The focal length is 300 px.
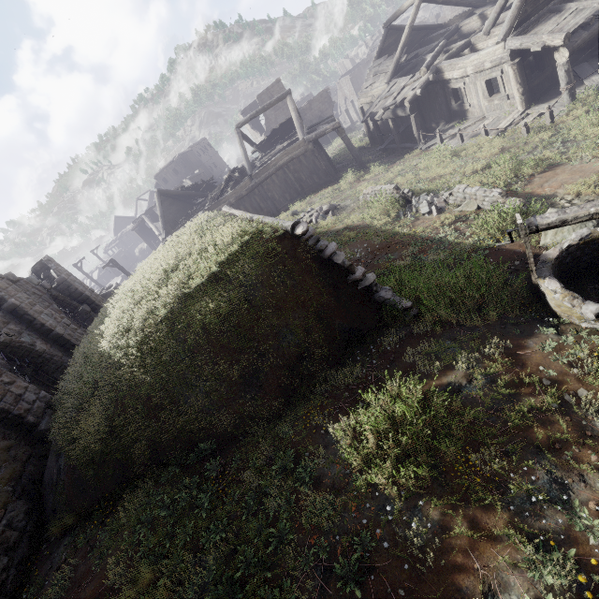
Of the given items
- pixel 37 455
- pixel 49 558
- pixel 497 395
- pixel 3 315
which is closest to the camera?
pixel 497 395

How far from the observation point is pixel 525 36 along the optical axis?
12680 mm

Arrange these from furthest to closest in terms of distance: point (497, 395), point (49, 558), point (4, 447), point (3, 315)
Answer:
1. point (3, 315)
2. point (4, 447)
3. point (49, 558)
4. point (497, 395)

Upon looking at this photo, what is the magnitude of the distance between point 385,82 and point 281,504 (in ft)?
85.3

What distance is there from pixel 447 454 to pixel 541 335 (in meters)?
2.72

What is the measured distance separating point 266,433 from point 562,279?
6.30 metres

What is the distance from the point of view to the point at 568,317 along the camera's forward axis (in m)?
4.90

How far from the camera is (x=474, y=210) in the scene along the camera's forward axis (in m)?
9.38

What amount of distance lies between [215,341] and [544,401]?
5.35 metres

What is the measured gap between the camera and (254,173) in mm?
21562

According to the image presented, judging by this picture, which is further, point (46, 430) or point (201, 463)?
point (46, 430)

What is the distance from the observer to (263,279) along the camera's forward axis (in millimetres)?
5980

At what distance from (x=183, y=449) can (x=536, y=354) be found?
250 inches

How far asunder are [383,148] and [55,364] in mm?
23079

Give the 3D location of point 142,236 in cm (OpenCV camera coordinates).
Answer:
(-2007, -809, 3834)

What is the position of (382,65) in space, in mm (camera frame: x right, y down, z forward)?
(6253, -17628, 22609)

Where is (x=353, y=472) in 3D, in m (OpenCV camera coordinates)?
(0.78, 2.52, 4.37)

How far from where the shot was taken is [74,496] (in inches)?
229

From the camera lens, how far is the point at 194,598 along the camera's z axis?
3.80m

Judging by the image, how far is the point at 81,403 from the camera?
6.18 metres

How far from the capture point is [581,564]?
113 inches

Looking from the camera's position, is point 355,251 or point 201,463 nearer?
point 201,463

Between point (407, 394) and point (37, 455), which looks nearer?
point (407, 394)
